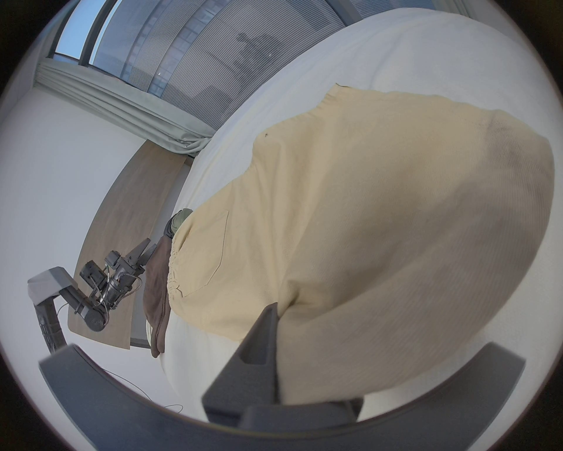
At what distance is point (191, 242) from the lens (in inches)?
11.04

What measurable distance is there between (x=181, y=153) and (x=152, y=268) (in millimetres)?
1013

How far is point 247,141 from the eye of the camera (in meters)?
0.355

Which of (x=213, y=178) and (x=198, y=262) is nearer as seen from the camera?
(x=198, y=262)

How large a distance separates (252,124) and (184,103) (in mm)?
1042

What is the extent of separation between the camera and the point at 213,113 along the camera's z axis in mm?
985

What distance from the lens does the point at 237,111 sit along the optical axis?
0.816 metres

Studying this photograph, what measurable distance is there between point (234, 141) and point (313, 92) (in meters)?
0.303

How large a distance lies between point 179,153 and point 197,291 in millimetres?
1265

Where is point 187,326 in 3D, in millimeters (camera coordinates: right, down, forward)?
(-184, 197, 240)

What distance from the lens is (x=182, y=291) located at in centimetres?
25.6

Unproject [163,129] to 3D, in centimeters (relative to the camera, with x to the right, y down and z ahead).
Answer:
(-89.0, -72.8, 85.8)

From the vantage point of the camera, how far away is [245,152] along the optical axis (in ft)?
1.074

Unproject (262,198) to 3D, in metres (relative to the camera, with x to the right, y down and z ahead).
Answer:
(-0.024, -0.036, 0.202)

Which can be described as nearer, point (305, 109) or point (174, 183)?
point (305, 109)

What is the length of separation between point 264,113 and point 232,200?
0.958 ft

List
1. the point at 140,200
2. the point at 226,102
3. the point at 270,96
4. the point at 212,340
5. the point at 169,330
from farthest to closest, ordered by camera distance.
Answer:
the point at 226,102
the point at 140,200
the point at 270,96
the point at 169,330
the point at 212,340

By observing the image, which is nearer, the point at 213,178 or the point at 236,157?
the point at 236,157

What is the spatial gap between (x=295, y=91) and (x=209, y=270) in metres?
0.422

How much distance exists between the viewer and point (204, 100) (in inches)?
34.84

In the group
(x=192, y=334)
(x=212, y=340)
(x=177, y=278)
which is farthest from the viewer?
(x=177, y=278)

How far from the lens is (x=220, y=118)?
40.67 inches

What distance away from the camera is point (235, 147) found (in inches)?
16.01
